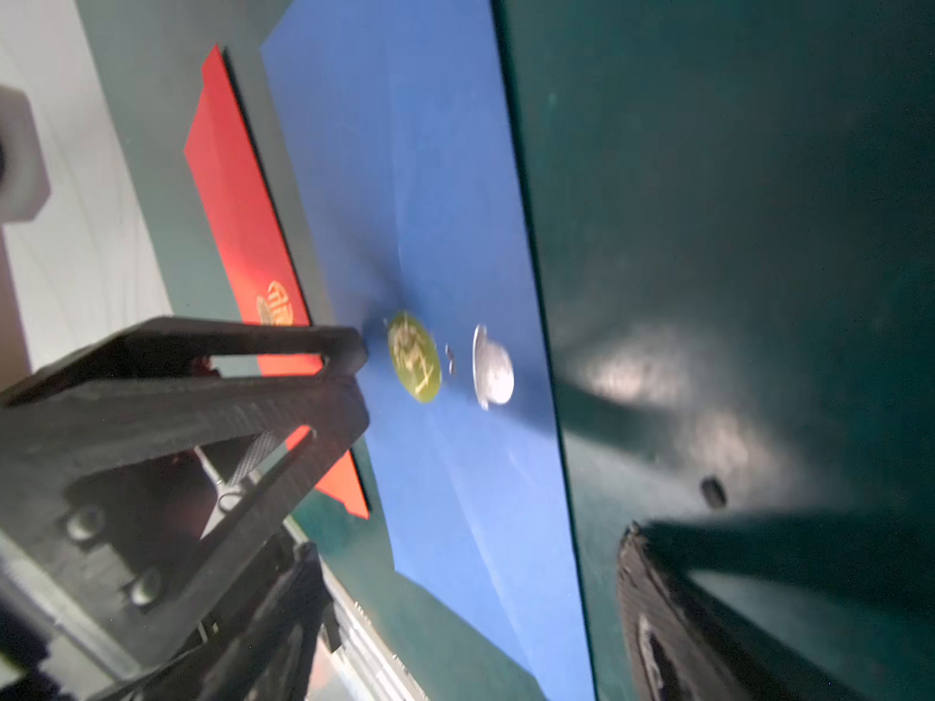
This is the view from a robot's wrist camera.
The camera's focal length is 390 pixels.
Q1. Where, left or right, would the red envelope @ (217, 149) be in a left-right mirrored copy of the picture?
[1] left [2] right
A1. [2]

Q2. Suppose you skip the green seal except when it is farther from the camera than the red envelope @ (217, 149). Do you skip the green seal?
[1] no [2] yes
A2. [2]

Q3. With +z pointing forward from the camera, does the blue envelope @ (384, 71) have the greater z coordinate compared with the red envelope @ (217, 149)?
[1] yes [2] no
A3. [2]

Q4. Were this image turned on its side clockwise, would the green seal be shown below or above the red envelope @ (217, 149)?
[1] below [2] above
A4. [1]

